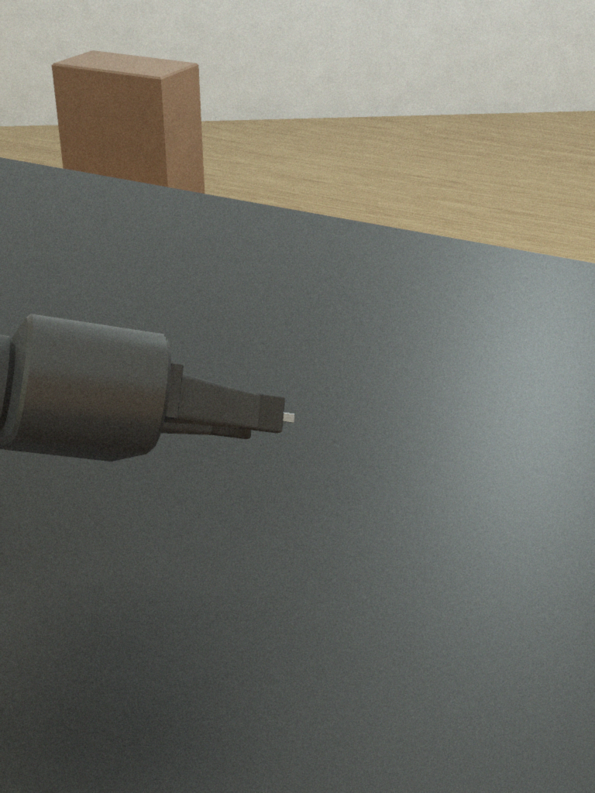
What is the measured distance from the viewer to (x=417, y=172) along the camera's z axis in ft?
10.696

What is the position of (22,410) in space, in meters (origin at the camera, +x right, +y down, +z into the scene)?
(-0.115, 0.006, 0.460)

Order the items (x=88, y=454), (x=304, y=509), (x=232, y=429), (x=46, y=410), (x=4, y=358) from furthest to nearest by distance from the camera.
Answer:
(x=304, y=509), (x=232, y=429), (x=88, y=454), (x=4, y=358), (x=46, y=410)

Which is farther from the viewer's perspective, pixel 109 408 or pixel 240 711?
pixel 240 711

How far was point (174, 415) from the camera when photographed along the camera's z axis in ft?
1.582

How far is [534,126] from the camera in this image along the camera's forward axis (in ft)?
12.033

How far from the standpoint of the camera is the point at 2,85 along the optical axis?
3.632m

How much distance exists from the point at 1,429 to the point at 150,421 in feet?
0.279

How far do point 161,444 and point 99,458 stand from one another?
0.158 meters

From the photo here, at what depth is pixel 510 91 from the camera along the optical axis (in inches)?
148.69

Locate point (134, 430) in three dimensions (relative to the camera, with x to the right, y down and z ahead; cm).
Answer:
(-7.0, 1.5, 47.8)

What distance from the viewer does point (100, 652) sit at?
21.55 inches

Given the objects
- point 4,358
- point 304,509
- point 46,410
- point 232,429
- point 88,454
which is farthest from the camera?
point 304,509

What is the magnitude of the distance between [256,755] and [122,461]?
0.257 metres

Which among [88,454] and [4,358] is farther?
[88,454]

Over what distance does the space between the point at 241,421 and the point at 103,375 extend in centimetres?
8.2

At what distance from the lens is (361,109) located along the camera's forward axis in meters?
3.766

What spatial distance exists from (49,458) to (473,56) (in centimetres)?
331.5

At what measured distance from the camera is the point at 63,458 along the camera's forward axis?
27.63 inches

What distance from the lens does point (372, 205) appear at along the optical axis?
9.890 feet

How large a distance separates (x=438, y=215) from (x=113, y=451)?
253.6 centimetres

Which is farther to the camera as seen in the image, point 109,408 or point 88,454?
point 88,454

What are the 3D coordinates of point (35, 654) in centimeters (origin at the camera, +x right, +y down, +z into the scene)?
(-12.9, 12.8, 54.6)
